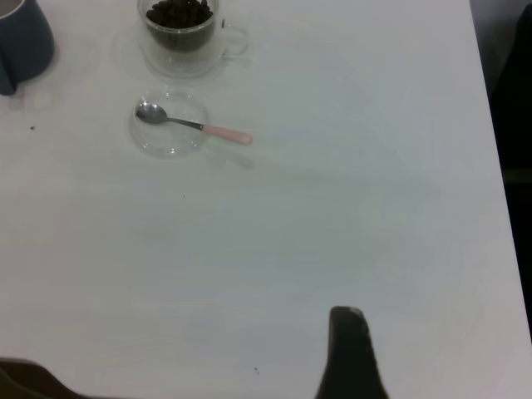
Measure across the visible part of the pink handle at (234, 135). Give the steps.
Physical span ≈ 5.6 cm
Edges: (203, 128), (252, 140)
Span in the image = √((252 - 203)² + (140 - 128)²) = 50 px
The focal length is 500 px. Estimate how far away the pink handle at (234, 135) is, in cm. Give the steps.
Depth = focal length · physical span / span in the image = 500 · 5.6 / 50 = 56.0 cm
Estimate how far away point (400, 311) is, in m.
0.473
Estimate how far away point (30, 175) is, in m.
0.521
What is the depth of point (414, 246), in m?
0.504
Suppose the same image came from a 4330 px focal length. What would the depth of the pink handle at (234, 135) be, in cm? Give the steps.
Depth = focal length · physical span / span in the image = 4330 · 5.6 / 50 = 485.0 cm
